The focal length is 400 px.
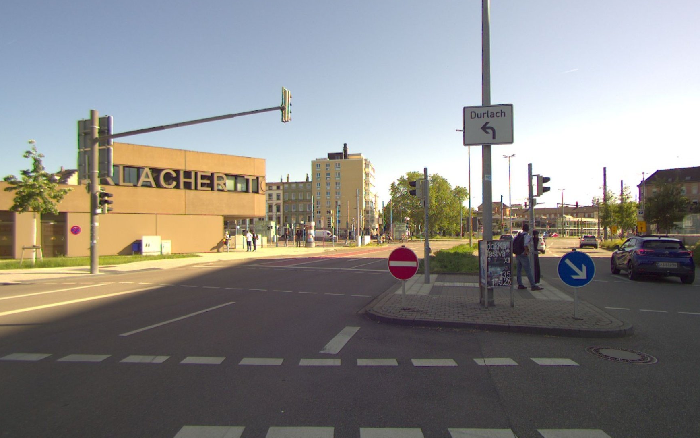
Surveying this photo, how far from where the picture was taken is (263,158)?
3367cm

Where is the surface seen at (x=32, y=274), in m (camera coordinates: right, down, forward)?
(-10.90, 1.84, 13.73)

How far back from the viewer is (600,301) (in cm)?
876

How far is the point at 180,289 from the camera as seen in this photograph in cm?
994

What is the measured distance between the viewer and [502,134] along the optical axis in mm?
7747

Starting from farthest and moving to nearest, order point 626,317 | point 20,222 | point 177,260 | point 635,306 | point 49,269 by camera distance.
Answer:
point 20,222 > point 177,260 > point 49,269 > point 635,306 > point 626,317

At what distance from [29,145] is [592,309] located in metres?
23.8

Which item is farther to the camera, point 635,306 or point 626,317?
point 635,306

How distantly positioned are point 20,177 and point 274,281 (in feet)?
52.4

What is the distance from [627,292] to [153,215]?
28354mm

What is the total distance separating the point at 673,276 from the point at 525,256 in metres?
7.96

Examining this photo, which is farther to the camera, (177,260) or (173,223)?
(173,223)

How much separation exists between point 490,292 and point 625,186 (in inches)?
1482

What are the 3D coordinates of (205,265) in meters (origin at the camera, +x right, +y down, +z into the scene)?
(-6.25, 1.94, 17.21)

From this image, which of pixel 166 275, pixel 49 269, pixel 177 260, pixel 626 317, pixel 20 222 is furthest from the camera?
pixel 20 222

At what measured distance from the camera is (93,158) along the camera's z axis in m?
15.8

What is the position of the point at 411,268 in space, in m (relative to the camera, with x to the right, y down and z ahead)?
(1.13, 0.89, 7.31)

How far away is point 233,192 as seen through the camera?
3215 cm

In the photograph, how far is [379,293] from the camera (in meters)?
8.92

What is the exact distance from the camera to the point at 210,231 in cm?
3097

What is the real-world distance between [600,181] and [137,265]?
6025cm

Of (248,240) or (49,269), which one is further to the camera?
(248,240)

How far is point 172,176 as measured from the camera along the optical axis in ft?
97.6
